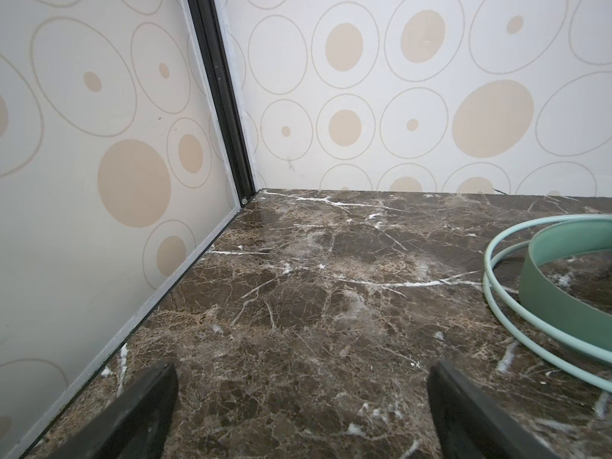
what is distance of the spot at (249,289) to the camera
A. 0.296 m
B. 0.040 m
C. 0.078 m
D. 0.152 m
A. 0.296 m

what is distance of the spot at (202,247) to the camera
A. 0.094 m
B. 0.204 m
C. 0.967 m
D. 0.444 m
D. 0.444 m

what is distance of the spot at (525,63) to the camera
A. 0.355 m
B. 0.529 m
A. 0.355 m

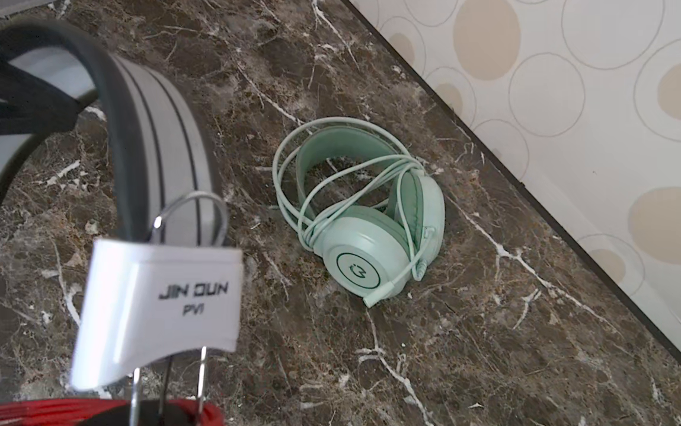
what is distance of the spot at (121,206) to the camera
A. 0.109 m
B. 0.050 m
A. 0.109 m

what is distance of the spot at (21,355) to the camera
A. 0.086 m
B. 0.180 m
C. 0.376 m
C. 0.376 m

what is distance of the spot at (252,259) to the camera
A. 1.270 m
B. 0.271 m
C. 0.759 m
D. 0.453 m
D. 0.453 m

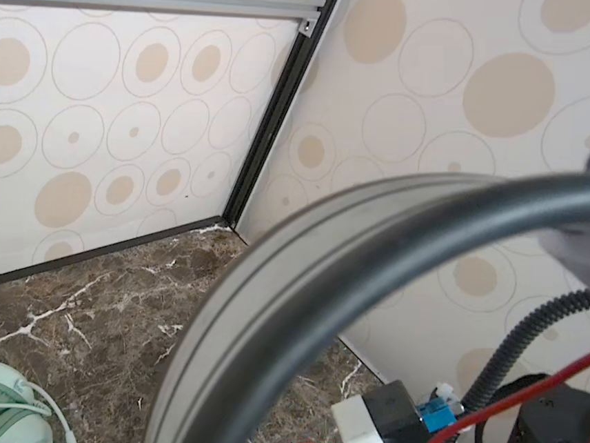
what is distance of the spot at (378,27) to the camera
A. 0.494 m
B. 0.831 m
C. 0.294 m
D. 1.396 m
B. 0.831 m

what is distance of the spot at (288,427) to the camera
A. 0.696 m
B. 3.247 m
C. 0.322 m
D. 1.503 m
A. 0.696 m

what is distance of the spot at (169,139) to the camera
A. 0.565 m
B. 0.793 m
B. 0.793 m

